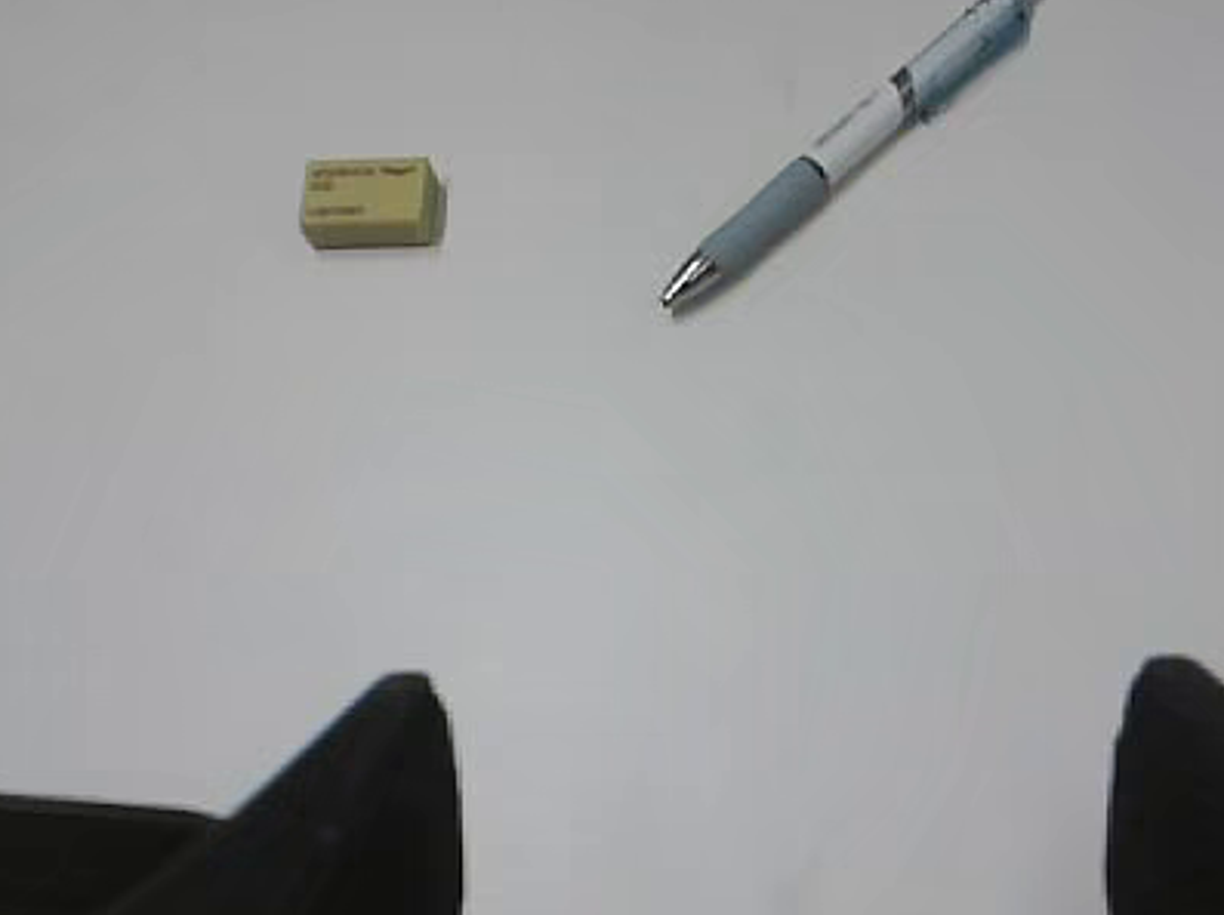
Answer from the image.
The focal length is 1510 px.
Question: To push the eraser at pixel (362, 201) closer to the pen at pixel (994, 29), which way in the camera image should the gripper shove it, left or right?
Answer: Right.

Question: Turning the image 90 degrees clockwise, in which half would the pen at pixel (994, 29) land, top or bottom?
Answer: Bottom.

Question: Suppose I mirror this picture across its vertical axis. Would the eraser at pixel (362, 201) then appear on the right or left?
Answer: Right.

